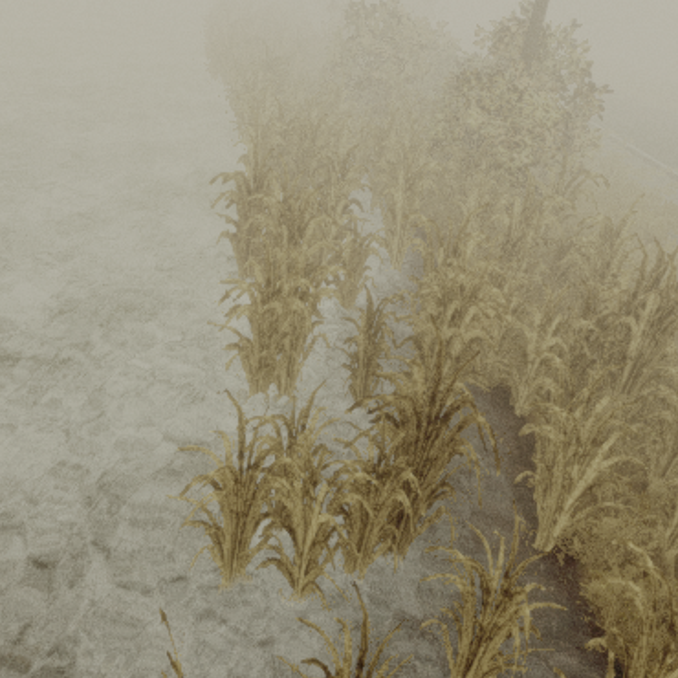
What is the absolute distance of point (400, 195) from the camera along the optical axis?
830cm

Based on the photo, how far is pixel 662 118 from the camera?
26.1 m

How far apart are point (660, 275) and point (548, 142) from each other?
16.3 feet

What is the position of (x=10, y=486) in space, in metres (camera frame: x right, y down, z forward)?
(-2.63, 1.14, 4.80)

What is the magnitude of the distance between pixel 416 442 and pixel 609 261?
4.38 metres

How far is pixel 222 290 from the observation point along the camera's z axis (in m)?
7.86

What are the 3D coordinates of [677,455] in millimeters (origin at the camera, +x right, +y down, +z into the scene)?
(3056, 1003, 5725)

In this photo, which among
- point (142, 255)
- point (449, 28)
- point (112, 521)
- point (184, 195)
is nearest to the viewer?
point (112, 521)

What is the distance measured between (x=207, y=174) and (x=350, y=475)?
29.6 ft

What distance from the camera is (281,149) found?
413 inches

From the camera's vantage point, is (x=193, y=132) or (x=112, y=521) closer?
(x=112, y=521)

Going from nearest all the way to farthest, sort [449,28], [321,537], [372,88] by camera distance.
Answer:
[321,537]
[372,88]
[449,28]

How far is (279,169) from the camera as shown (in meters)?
10.1

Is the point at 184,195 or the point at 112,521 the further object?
the point at 184,195

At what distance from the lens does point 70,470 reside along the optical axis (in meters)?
5.04

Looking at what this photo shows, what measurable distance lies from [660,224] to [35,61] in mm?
18154

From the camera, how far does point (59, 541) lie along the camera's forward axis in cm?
452

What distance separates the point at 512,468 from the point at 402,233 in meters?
3.99

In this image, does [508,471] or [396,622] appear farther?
[508,471]

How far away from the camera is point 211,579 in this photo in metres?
4.53

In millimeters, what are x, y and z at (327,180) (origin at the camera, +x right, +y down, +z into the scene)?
(-187, -2406, 8568)

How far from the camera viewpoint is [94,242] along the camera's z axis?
8.24 m

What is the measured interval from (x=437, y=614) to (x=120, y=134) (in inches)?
462
